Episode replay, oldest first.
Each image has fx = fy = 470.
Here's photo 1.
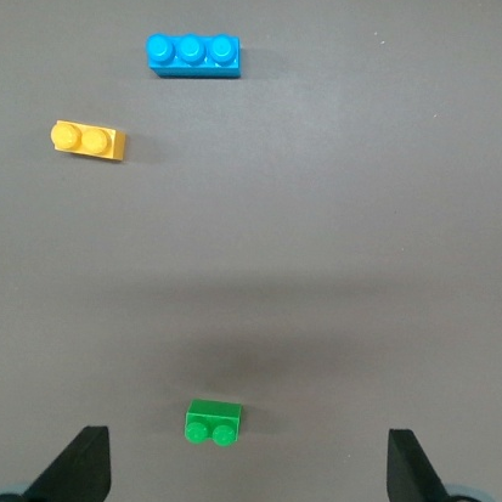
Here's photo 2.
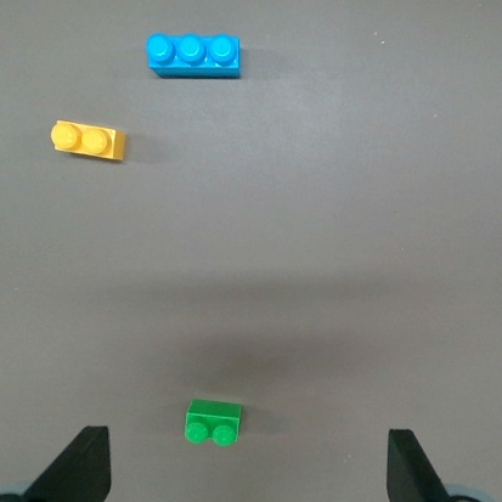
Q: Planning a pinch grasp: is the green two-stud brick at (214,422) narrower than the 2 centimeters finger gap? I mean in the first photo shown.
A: no
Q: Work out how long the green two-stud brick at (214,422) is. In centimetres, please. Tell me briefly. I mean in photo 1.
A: The estimated length of the green two-stud brick at (214,422) is 6.6 centimeters.
